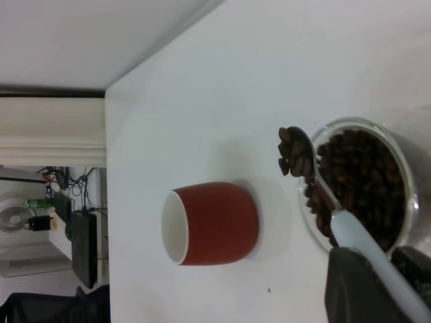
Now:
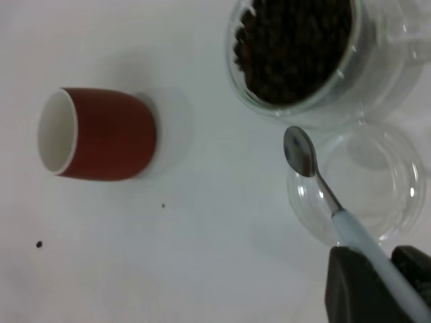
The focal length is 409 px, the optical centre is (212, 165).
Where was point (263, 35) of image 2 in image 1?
[331, 181]
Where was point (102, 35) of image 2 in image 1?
[210, 122]
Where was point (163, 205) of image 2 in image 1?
[268, 290]
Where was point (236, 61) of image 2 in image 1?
[307, 203]
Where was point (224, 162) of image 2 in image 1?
[320, 261]
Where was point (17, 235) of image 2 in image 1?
[156, 286]
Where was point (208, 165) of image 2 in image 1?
[306, 260]
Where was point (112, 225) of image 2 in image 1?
[228, 297]
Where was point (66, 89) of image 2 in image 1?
[177, 191]
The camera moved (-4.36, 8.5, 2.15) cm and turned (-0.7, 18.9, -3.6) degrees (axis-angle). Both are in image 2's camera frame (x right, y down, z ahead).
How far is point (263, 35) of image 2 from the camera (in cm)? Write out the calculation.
In image 1: (331, 181)
Lens distortion: small
Corrected for the turn = (331, 181) rotated by (0.7, -18.9, 3.6) degrees = (192, 178)
Disparity in y = 178 - 35 = 143 px
Pixels from centre = 178 - 165 = 13 px
Depth = (focal length * move down - pixels from centre * move ahead) / disparity = (409 * 8.5 - 13 * 2.15) / 143 = (3476.5 - 27.95) / 143 = 3448.55 / 143 = 24.1 cm
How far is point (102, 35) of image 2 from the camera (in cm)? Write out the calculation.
In image 1: (210, 122)
Lens distortion: small
Corrected for the turn = (210, 122) rotated by (0.7, -18.9, 3.6) degrees = (73, 110)
Disparity in y = 110 - 35 = 75 px
Pixels from centre = 110 - 165 = -55 px
Depth = (focal length * move down - pixels from centre * move ahead) / disparity = (409 * 8.5 - (-55) * 2.15) / 75 = (3476.5 - (-118.25)) / 75 = 3594.75 / 75 = 47.9 cm
